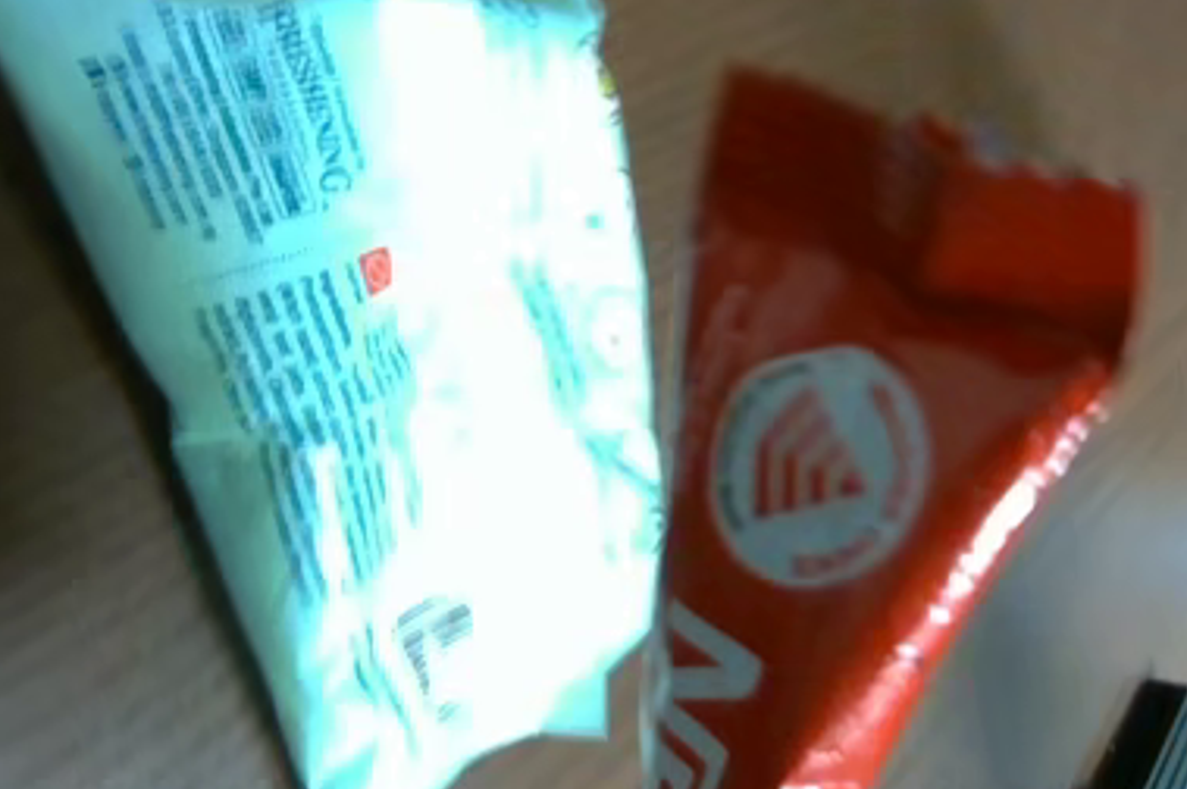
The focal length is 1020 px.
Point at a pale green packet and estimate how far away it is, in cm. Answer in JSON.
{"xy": [336, 145], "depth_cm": 11.5}
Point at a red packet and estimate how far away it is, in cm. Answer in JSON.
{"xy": [912, 286], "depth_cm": 6.3}
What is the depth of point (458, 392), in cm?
13.8
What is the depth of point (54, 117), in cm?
10.2
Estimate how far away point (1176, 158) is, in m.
0.466
